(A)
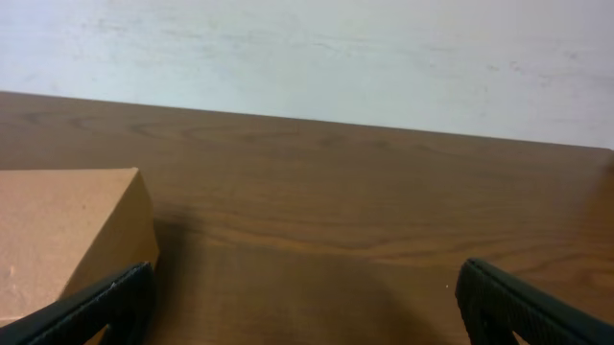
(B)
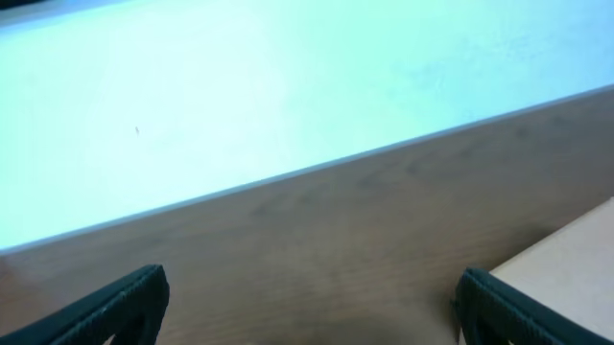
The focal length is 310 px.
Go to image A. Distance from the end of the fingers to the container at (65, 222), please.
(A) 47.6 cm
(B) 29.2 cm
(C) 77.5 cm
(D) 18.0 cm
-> D
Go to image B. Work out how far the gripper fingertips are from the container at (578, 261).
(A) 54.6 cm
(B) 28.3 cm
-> B
